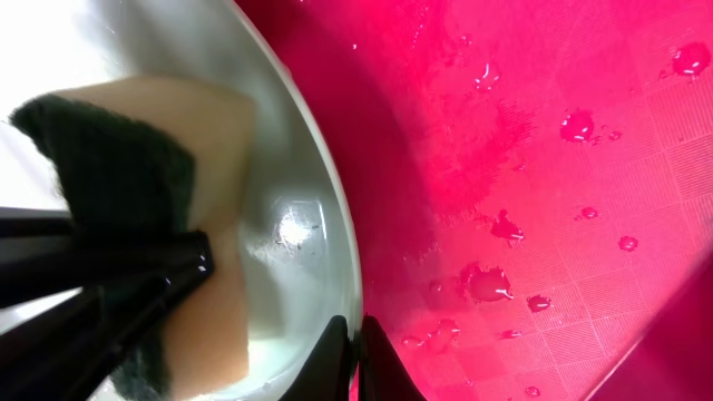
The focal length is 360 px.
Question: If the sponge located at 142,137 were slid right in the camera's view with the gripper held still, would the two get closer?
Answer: yes

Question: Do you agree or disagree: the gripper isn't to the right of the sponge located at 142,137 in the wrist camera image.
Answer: disagree

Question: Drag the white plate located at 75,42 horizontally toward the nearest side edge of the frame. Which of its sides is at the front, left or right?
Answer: left

